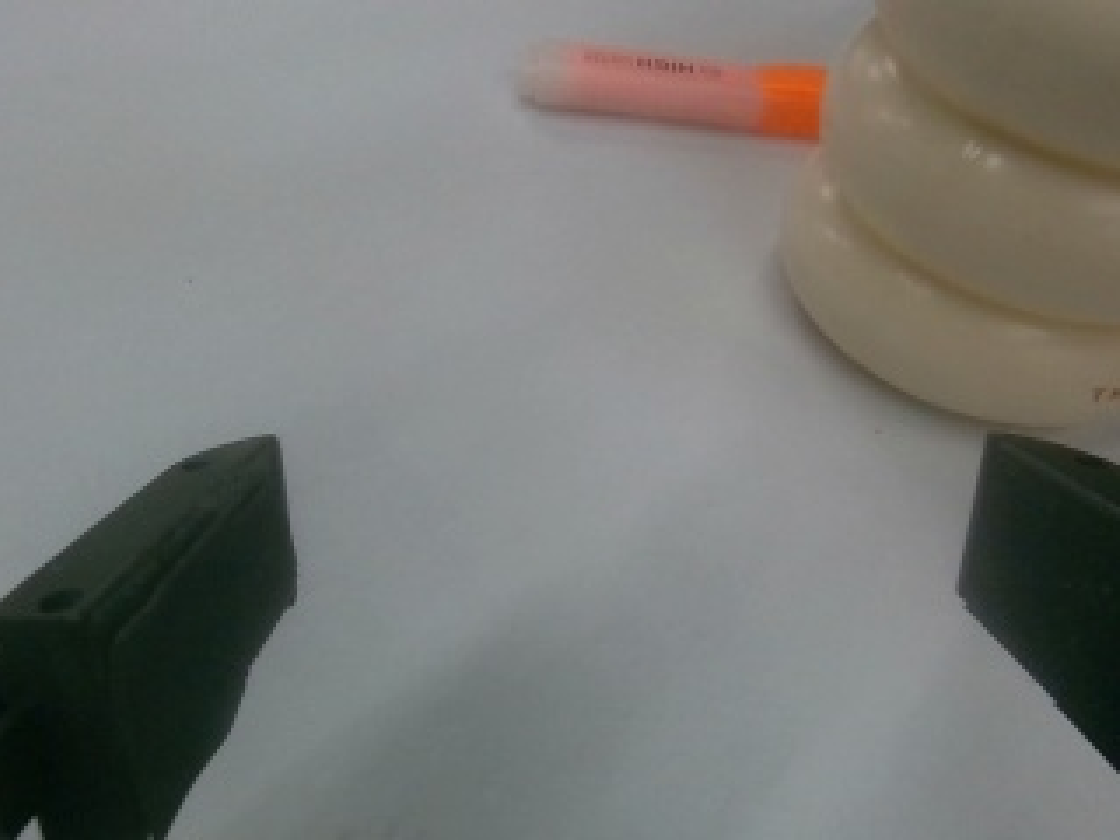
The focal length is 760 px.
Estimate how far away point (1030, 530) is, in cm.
7.4
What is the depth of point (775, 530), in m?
0.160
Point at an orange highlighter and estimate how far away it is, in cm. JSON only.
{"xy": [670, 82], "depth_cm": 24.9}
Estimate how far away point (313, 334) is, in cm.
18.6
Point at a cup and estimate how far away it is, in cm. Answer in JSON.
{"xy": [1037, 225], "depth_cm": 13.8}
